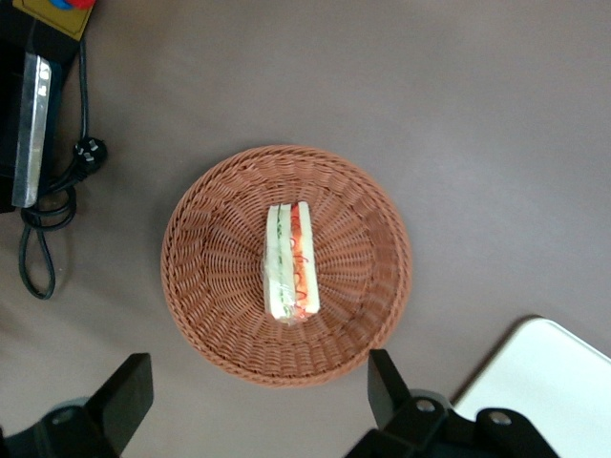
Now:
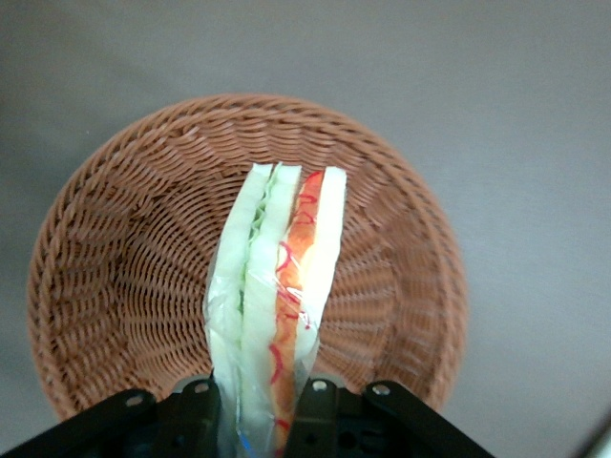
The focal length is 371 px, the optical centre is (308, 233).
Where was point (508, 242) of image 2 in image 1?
[443, 225]
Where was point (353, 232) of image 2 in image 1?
[346, 220]
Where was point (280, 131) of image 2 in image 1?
[301, 164]
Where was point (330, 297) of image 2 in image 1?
[333, 260]
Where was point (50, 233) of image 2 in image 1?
[173, 226]
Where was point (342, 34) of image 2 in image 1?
[338, 97]
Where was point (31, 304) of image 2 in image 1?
[164, 266]
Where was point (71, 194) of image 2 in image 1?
[185, 203]
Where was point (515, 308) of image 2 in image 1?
[448, 265]
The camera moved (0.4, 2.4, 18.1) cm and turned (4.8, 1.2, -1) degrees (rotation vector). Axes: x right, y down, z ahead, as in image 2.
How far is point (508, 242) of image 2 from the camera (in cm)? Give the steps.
Same point in image 1: (443, 225)
Lens distortion: small
With the camera's turn undone = (443, 225) rotated by (-4.8, -1.2, 1) degrees = (434, 258)
Shift in x = 434 − 508 = -74 px
Pixels from centre = 434 − 308 = 126 px
Depth = (focal length × move right − pixels from centre × move ahead) / shift = (371 × 0.4 − 126 × 18.1) / (-74) = (148.4 − 2280.6) / (-74) = -2132.2 / (-74) = 28.8 cm
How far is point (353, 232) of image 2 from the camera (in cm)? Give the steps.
Same point in image 1: (346, 220)
Lens distortion: small
With the camera's turn undone = (346, 220) rotated by (-4.8, -1.2, 1) degrees = (338, 252)
Shift in y = 252 − 232 = 20 px
Pixels from centre = 252 − 233 = 19 px
Depth = (focal length × move down − pixels from centre × move ahead) / shift = (371 × 2.4 − 19 × 18.1) / 20 = (890.4 − 343.9) / 20 = 546.5 / 20 = 27.3 cm
